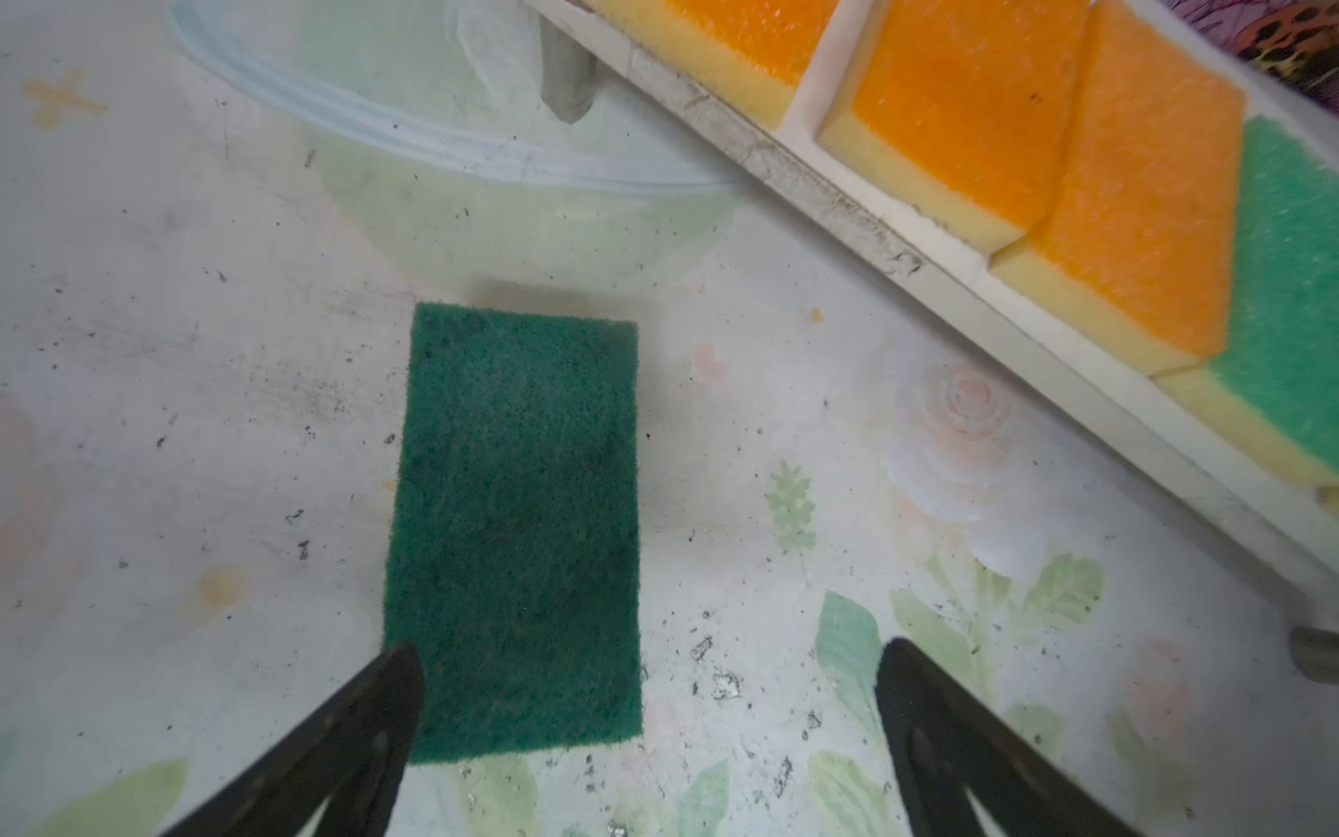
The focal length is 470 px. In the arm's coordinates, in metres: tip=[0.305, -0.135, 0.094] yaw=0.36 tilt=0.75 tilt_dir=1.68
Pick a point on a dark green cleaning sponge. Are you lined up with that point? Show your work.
Dark green cleaning sponge: pixel (513, 530)
Where the gripper would land if it went straight down: (615, 633)
Error right in the picture ≈ -0.030 m
Error up in the picture ≈ 0.026 m
Picture right, in the arm's axes = (cos(yaw), sin(yaw)) = (cos(0.36), sin(0.36)) = (0.936, 0.352)
Picture up, in the arm's axes = (-sin(yaw), cos(yaw)) = (-0.352, 0.936)
Move = error right × picture right + error up × picture up = -0.030 × (0.936, 0.352) + 0.026 × (-0.352, 0.936) = (-0.037, 0.014) m
Target = tip + move = (0.305, -0.135) + (-0.037, 0.014) = (0.268, -0.121) m
Length of the move = √((-0.037)² + 0.014²) = 0.040 m
Lined up (within 0.02 m)? 0.040 ≥ 0.02, so no
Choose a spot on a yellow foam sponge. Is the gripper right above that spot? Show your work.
Yellow foam sponge: pixel (1123, 263)
Where the gripper would land if it went straight down: (615, 633)
Error right in the picture ≈ 0.154 m
Error up in the picture ≈ 0.101 m
Picture right, in the arm's axes = (cos(yaw), sin(yaw)) = (cos(0.36), sin(0.36)) = (0.936, 0.352)
Picture up, in the arm's axes = (-sin(yaw), cos(yaw)) = (-0.352, 0.936)
Move = error right × picture right + error up × picture up = 0.154 × (0.936, 0.352) + 0.101 × (-0.352, 0.936) = (0.109, 0.149) m
Target = tip + move = (0.305, -0.135) + (0.109, 0.149) = (0.414, 0.014) m
Length of the move = √(0.109² + 0.149²) = 0.185 m
Lined up (within 0.02 m)? 0.185 ≥ 0.02, so no
